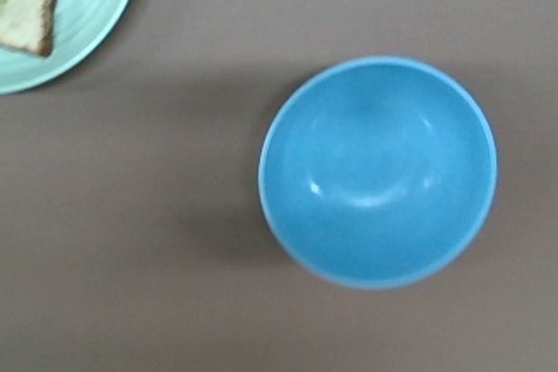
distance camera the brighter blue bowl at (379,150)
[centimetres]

41.2 cm

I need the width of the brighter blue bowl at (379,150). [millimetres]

134 mm

